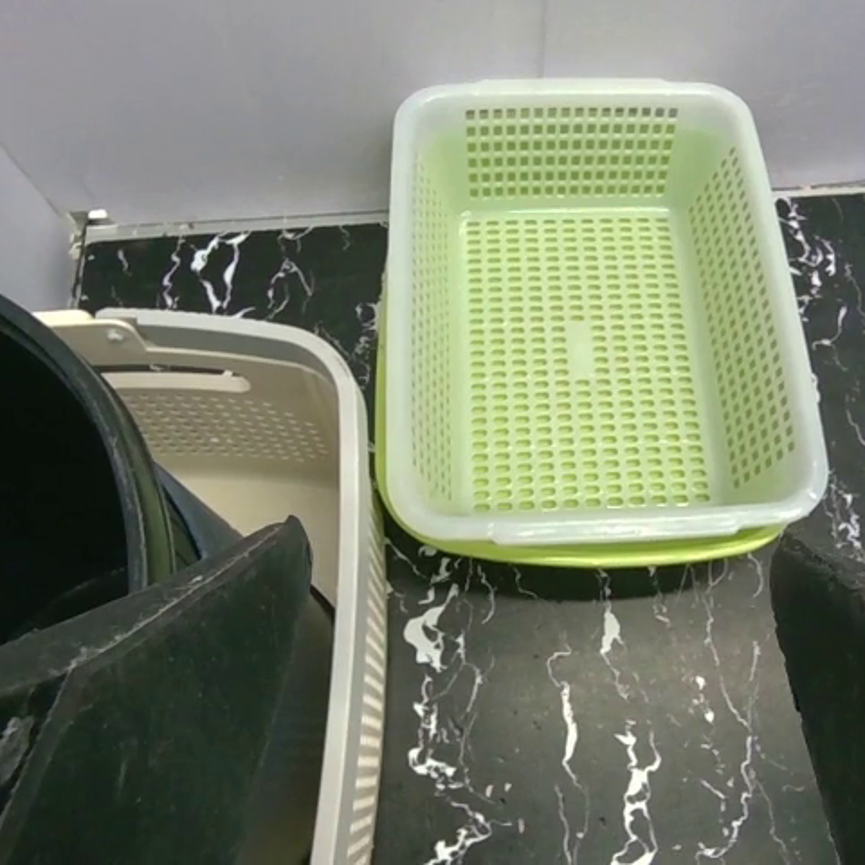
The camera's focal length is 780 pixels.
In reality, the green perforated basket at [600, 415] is 26.8 centimeters wide.
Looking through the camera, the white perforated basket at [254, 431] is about 49.8 centimeters away.
